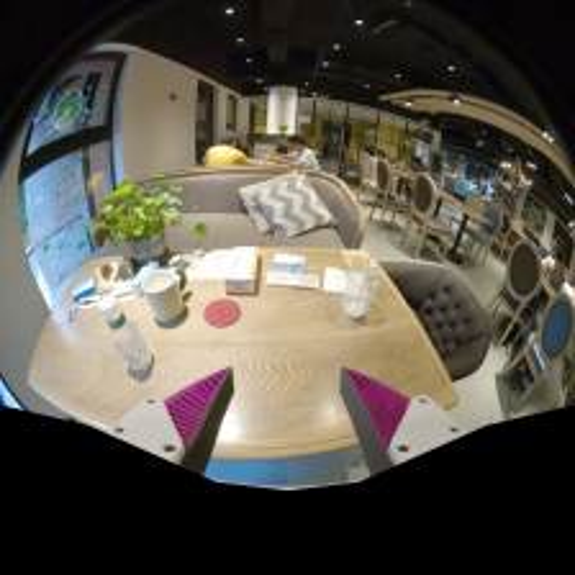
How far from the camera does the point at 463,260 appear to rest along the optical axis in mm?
2400

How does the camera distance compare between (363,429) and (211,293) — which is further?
(211,293)

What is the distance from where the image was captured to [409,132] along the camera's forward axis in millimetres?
4613

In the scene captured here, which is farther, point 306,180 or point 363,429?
point 306,180

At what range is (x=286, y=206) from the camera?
1287mm

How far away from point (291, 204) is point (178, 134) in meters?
2.317

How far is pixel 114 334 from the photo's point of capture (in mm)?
295

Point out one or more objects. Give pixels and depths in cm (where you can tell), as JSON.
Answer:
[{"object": "grey chair", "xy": [453, 311], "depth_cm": 73.9}, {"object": "clear plastic water bottle", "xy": [132, 340]}, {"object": "striped cushion", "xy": [288, 204], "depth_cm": 129.0}, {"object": "potted green plant", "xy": [137, 216], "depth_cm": 50.7}, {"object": "small red coaster", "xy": [224, 314], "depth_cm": 50.4}, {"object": "clear glass", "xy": [358, 293]}]

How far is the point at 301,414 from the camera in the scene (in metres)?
0.332

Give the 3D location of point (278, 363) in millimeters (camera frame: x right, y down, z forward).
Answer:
(-18, 146, 413)

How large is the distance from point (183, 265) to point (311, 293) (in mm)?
401

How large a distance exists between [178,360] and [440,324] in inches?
37.87

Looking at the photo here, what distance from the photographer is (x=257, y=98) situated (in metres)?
4.273

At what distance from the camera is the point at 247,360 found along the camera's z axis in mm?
412

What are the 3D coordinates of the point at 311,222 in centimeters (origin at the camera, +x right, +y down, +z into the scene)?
(14.5, -39.1, 131.5)

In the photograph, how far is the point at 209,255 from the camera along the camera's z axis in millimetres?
700

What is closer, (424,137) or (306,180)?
(306,180)

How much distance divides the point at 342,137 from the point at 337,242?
5.423 metres
